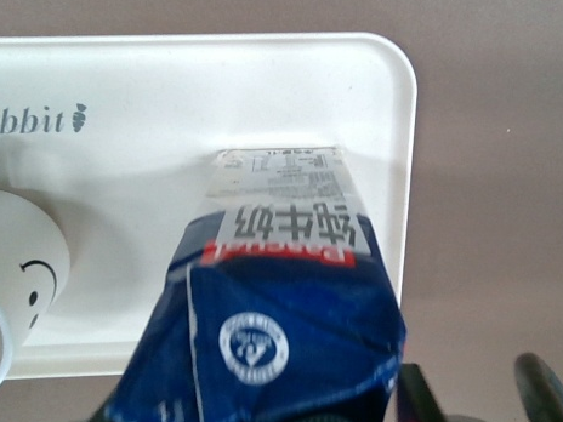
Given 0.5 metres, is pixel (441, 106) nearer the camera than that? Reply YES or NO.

YES

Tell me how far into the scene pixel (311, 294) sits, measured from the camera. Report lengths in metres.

approx. 0.131 metres

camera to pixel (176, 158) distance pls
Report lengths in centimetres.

approx. 28.5 centimetres

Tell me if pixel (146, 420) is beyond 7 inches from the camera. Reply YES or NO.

NO

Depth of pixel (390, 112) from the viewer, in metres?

approx. 0.276 metres

